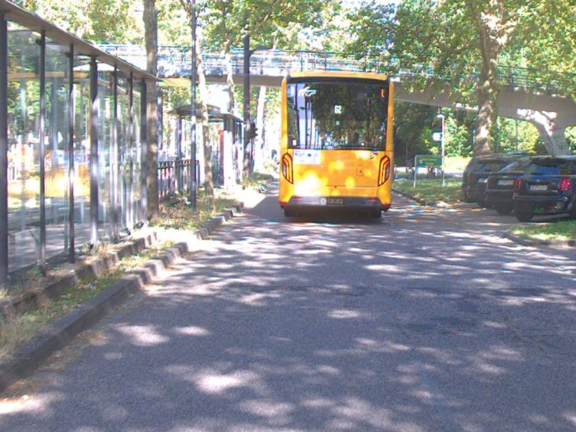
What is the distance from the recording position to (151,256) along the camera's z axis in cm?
1452

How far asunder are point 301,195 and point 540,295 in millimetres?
11718

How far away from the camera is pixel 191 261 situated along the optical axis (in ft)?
51.6

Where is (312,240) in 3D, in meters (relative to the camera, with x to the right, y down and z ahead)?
(0.44, 0.43, 19.84)

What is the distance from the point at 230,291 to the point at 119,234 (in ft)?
10.4

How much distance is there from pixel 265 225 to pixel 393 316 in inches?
523

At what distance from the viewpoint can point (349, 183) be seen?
2344 centimetres

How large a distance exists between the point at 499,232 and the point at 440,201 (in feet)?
38.8

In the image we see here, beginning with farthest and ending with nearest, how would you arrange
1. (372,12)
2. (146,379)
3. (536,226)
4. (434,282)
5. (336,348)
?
1. (372,12)
2. (536,226)
3. (434,282)
4. (336,348)
5. (146,379)

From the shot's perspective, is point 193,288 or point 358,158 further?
point 358,158

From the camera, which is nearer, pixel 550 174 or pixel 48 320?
pixel 48 320

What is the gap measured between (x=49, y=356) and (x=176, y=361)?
36.0 inches

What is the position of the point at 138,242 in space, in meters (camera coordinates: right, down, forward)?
(-2.12, 0.35, 15.58)

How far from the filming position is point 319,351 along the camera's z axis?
8.58 meters

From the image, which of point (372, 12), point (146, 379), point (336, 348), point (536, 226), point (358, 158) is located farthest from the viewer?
point (372, 12)

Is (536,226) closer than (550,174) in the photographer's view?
Yes

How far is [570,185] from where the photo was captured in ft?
76.7

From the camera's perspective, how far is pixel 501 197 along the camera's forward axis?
2690 centimetres

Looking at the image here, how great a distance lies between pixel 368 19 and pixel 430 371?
33692mm

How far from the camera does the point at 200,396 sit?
6898 millimetres

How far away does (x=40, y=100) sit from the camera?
1085cm

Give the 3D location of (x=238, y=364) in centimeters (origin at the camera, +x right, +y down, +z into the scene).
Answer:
(-36, 104, 806)

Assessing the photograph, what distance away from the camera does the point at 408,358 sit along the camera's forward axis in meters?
8.29
